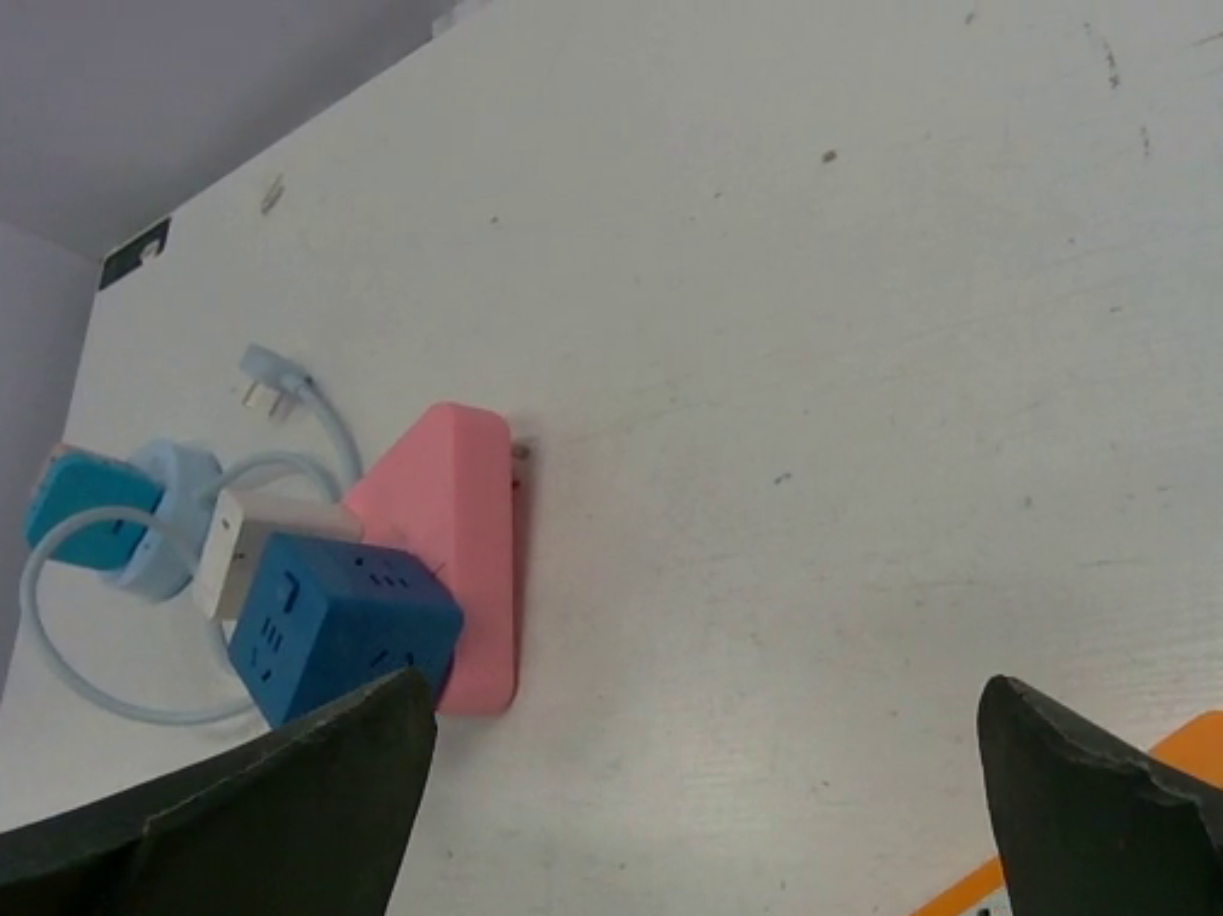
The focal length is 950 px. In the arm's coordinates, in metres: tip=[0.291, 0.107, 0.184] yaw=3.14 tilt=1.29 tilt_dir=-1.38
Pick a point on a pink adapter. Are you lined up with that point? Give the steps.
Pink adapter: pixel (433, 501)
Spot straight below the gripper: (1034, 809)
Gap right in the image ≈ -0.229 m
Gap up in the image ≈ 0.137 m
Image right, in the arm's axes = (cos(yaw), sin(yaw)) = (cos(3.14), sin(3.14)) = (-1.000, 0.002)
Image up, in the arm's axes = (-sin(yaw), cos(yaw)) = (-0.002, -1.000)
Move = gap right × image right + gap up × image up = -0.229 × (-1.000, 0.002) + 0.137 × (-0.002, -1.000) = (0.229, -0.137) m
Target = tip + move = (0.291, 0.107) + (0.229, -0.137) = (0.520, -0.030) m
Length of the move = √(0.229² + (-0.137)²) = 0.267 m
Lined up (within 0.02 m)? 0.267 ≥ 0.02, so no
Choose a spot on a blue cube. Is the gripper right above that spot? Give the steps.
Blue cube: pixel (337, 617)
Spot straight below the gripper: (1034, 809)
Gap right in the image ≈ -0.213 m
Gap up in the image ≈ 0.070 m
Image right, in the arm's axes = (cos(yaw), sin(yaw)) = (cos(3.14), sin(3.14)) = (-1.000, 0.002)
Image up, in the arm's axes = (-sin(yaw), cos(yaw)) = (-0.002, -1.000)
Move = gap right × image right + gap up × image up = -0.213 × (-1.000, 0.002) + 0.070 × (-0.002, -1.000) = (0.213, -0.070) m
Target = tip + move = (0.291, 0.107) + (0.213, -0.070) = (0.504, 0.037) m
Length of the move = √(0.213² + (-0.070)²) = 0.224 m
Lined up (within 0.02 m)? 0.224 ≥ 0.02, so no
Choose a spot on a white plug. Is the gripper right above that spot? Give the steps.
White plug: pixel (250, 518)
Spot straight below the gripper: (1034, 809)
Gap right in the image ≈ -0.292 m
Gap up in the image ≈ 0.128 m
Image right, in the arm's axes = (cos(yaw), sin(yaw)) = (cos(3.14), sin(3.14)) = (-1.000, 0.002)
Image up, in the arm's axes = (-sin(yaw), cos(yaw)) = (-0.002, -1.000)
Move = gap right × image right + gap up × image up = -0.292 × (-1.000, 0.002) + 0.128 × (-0.002, -1.000) = (0.292, -0.129) m
Target = tip + move = (0.291, 0.107) + (0.292, -0.129) = (0.583, -0.022) m
Length of the move = √(0.292² + (-0.129)²) = 0.319 m
Lined up (within 0.02 m)? 0.319 ≥ 0.02, so no
